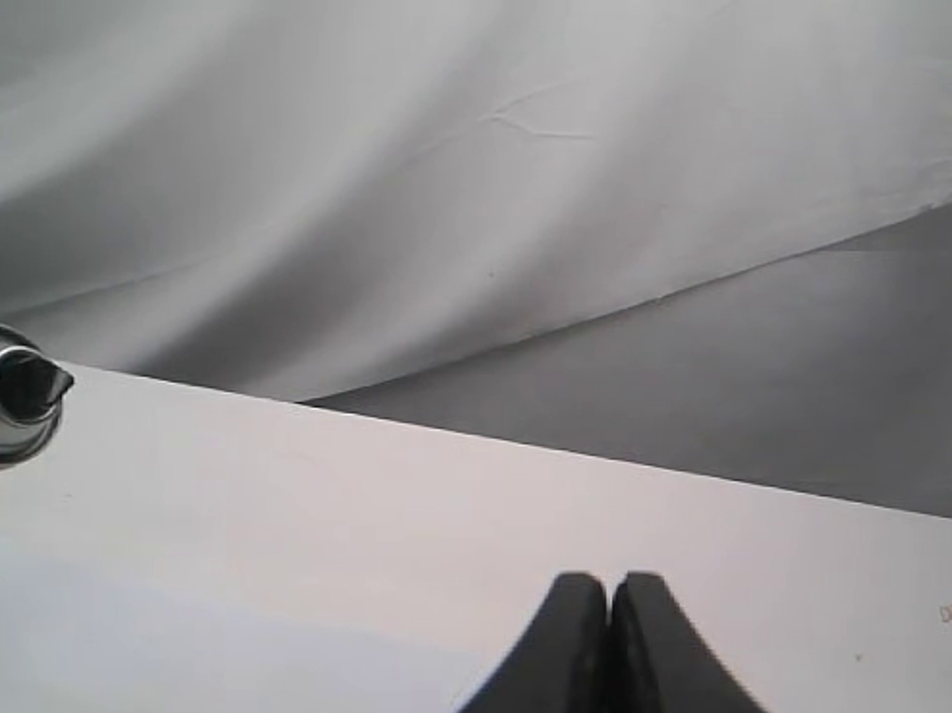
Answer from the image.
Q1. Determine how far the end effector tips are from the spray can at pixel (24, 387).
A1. Approximately 14.4 inches.

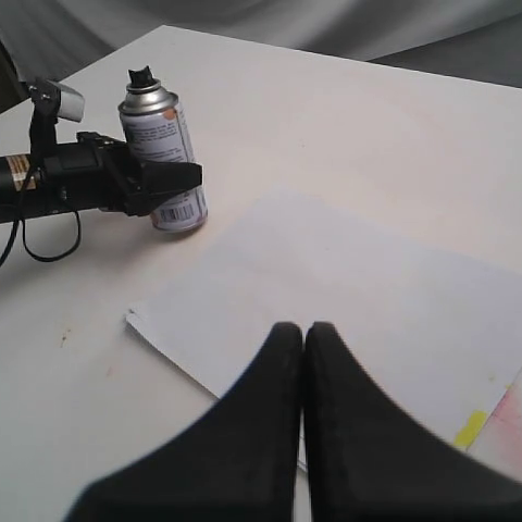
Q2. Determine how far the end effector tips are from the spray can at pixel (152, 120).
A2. Approximately 16.2 inches.

